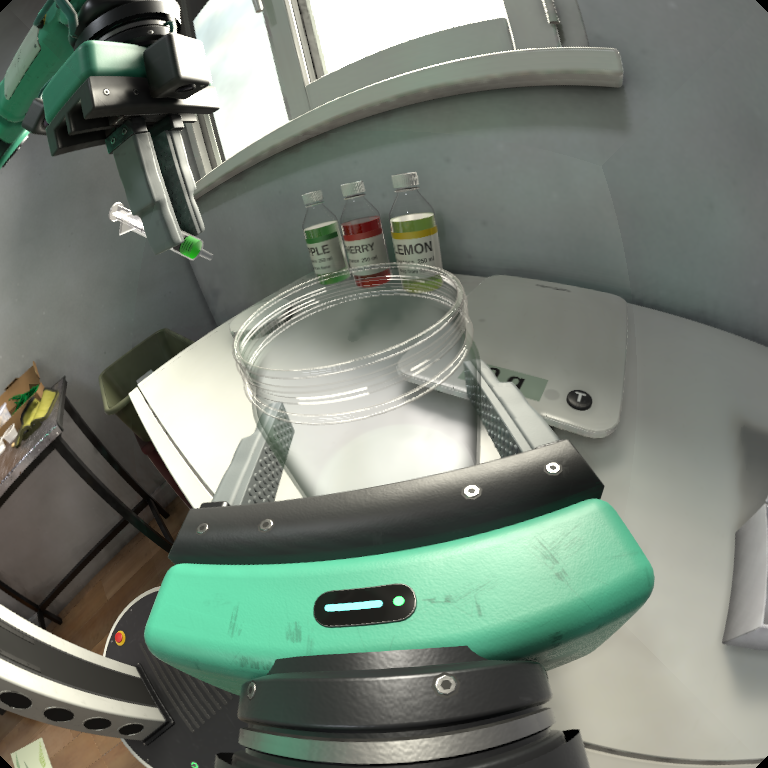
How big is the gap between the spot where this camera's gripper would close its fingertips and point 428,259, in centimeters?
25.9

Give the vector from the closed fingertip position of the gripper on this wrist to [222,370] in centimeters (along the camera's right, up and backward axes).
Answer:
(-18.3, 2.3, -17.8)

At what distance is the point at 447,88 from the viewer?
243 millimetres

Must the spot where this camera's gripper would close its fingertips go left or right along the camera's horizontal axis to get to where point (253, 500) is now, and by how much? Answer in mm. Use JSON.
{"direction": "left", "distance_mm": 44}

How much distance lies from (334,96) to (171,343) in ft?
3.00

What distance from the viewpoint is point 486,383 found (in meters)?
0.13

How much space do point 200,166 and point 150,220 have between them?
1.04 m

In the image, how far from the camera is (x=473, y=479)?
0.07m

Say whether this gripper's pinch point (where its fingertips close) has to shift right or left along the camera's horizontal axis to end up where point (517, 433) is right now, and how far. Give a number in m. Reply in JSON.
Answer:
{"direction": "right", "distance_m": 0.050}

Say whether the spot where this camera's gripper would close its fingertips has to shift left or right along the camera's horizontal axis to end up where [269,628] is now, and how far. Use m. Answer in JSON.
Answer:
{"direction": "left", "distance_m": 0.017}

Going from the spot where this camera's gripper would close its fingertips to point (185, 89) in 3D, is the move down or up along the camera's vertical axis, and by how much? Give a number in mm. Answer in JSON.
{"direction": "up", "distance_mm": 166}

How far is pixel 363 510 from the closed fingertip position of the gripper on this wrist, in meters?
0.10

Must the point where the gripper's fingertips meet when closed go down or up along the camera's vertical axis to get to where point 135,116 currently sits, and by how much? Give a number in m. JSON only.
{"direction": "up", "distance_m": 0.150}

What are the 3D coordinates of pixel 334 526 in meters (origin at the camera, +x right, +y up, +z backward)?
(-0.011, -0.032, -0.068)

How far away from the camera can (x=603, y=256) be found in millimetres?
298

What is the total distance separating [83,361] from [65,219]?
51.9 centimetres

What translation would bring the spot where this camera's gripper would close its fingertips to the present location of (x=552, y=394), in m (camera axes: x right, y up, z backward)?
(0.114, 0.000, -0.026)

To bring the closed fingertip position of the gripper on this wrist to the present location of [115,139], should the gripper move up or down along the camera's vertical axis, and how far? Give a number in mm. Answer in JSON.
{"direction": "up", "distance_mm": 140}

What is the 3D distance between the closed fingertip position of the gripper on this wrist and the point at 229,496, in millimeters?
88

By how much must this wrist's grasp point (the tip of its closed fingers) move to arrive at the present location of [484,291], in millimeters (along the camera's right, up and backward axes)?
(114, 108, -164)
